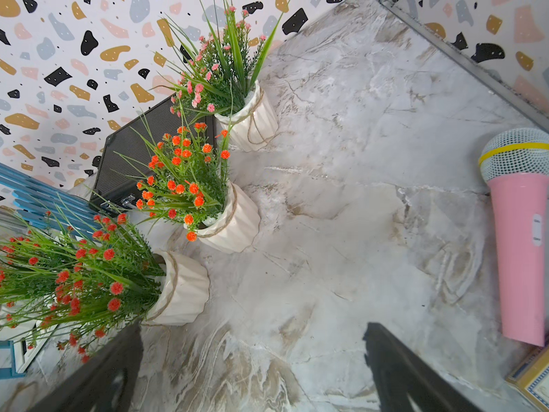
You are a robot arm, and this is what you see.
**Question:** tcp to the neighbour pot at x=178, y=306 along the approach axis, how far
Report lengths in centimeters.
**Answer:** Roughly 14.8cm ahead of the tips.

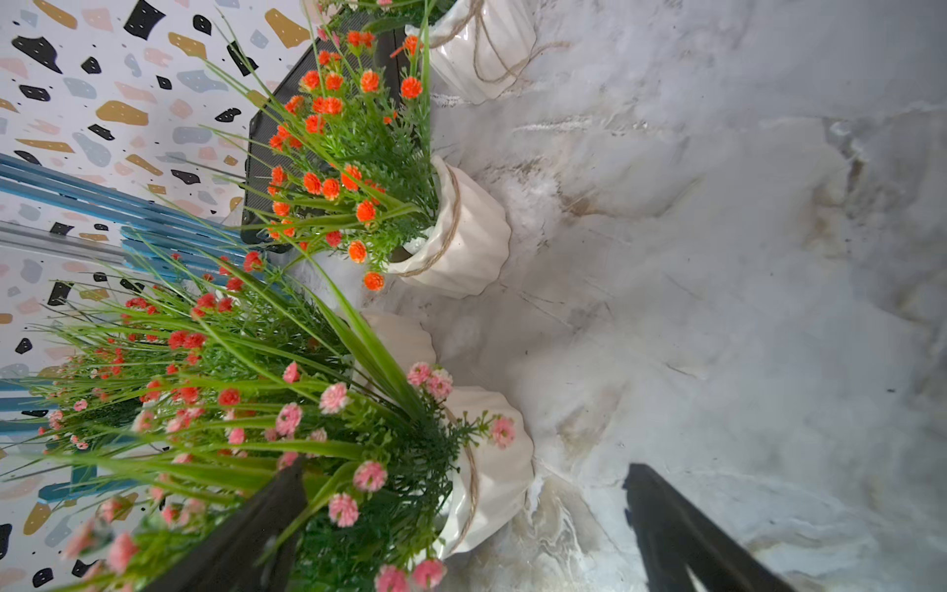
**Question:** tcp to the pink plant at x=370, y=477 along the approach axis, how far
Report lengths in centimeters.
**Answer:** Roughly 0.6cm ahead of the tips.

